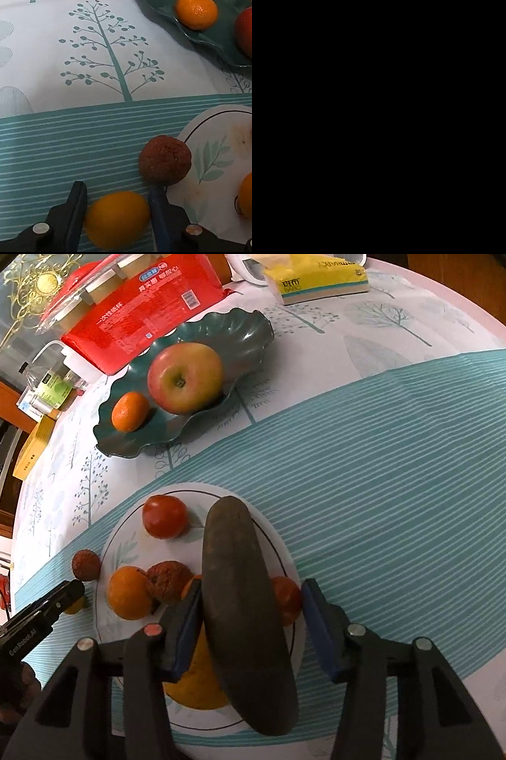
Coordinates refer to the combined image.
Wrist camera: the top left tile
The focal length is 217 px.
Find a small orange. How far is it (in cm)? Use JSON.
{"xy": [117, 219], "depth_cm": 9.8}
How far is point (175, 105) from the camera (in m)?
0.17
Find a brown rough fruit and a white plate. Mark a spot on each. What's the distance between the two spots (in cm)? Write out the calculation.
Brown rough fruit: pixel (164, 165), depth ≈ 12.1 cm
White plate: pixel (219, 120), depth ≈ 17.2 cm
Offset across the image ≈ 6.9 cm
Depth offset = 17.2 - 12.1 = 5.1 cm
Straight-line distance = √(offset across the image² + depth offset²) = √(6.9² + 5.1²) = 8.6 cm
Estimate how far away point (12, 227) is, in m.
0.11
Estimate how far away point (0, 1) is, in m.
0.18
